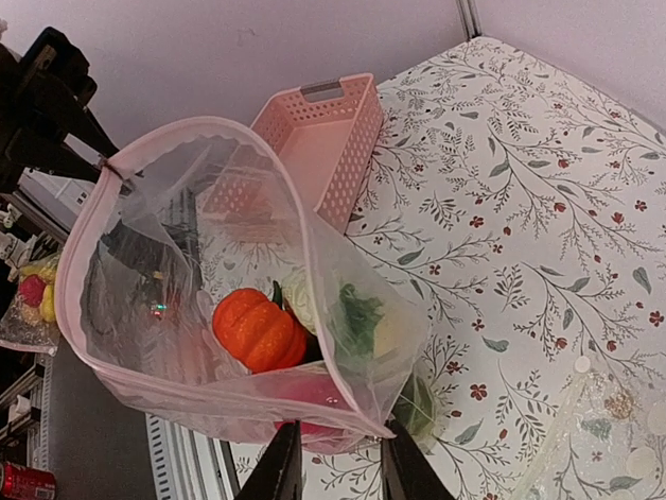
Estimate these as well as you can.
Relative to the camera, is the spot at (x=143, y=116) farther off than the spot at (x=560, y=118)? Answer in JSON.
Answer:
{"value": true}
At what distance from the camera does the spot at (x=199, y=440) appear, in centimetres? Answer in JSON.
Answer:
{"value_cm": 38.6}
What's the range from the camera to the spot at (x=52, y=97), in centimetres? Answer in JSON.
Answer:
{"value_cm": 14.5}
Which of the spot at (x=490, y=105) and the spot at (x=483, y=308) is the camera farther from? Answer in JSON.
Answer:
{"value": "spot at (x=490, y=105)"}
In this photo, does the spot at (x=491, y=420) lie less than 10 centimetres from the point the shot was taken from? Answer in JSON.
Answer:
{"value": false}
